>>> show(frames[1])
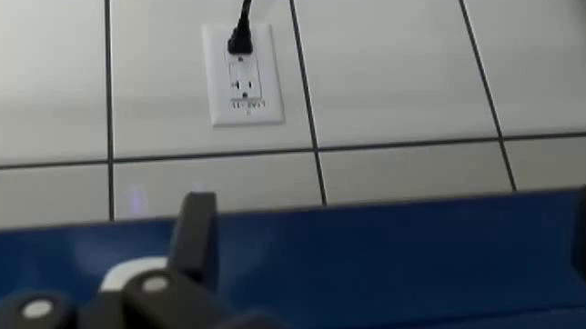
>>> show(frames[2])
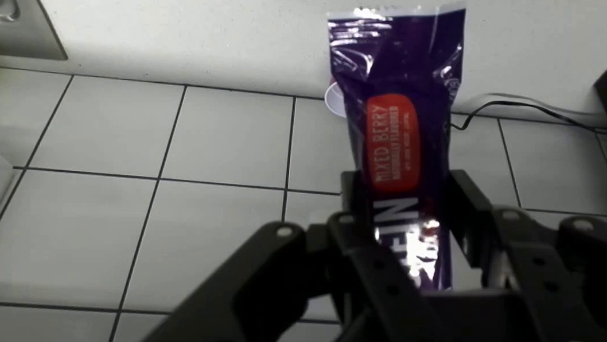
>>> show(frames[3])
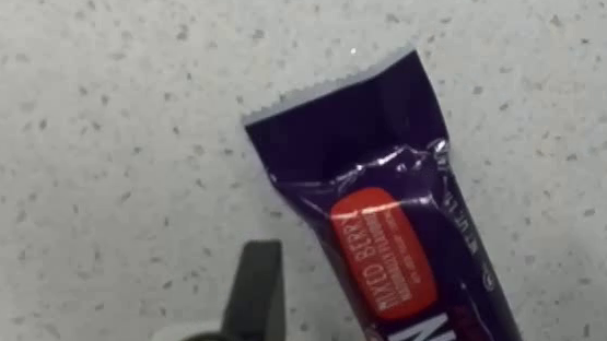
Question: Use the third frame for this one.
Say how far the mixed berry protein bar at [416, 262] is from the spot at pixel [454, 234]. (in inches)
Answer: 0.5 inches

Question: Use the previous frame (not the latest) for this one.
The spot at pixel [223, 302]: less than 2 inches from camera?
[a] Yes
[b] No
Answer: [b] No

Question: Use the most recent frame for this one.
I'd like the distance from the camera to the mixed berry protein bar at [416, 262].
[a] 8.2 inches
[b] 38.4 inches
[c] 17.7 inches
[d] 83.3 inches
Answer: [a] 8.2 inches

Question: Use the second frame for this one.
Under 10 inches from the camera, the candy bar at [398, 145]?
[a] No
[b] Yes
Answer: [b] Yes

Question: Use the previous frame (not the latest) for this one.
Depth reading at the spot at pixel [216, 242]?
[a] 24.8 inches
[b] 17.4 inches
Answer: [a] 24.8 inches

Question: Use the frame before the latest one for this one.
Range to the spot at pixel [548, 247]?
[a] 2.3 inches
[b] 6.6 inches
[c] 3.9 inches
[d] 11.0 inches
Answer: [c] 3.9 inches

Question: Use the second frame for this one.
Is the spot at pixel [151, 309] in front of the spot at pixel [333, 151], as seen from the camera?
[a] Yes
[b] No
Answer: [a] Yes

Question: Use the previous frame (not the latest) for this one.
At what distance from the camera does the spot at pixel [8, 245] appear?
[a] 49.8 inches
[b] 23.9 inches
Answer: [b] 23.9 inches

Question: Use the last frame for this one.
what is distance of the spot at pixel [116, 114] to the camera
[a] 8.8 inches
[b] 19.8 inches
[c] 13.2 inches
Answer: [a] 8.8 inches

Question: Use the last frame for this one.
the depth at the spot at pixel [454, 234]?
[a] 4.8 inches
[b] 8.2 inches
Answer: [b] 8.2 inches

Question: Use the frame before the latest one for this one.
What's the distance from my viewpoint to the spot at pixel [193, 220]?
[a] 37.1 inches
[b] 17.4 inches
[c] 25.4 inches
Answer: [c] 25.4 inches

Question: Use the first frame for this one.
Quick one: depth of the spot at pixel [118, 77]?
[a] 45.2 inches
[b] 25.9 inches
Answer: [b] 25.9 inches

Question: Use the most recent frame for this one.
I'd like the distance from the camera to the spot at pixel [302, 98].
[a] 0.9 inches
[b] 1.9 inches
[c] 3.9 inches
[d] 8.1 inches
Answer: [d] 8.1 inches

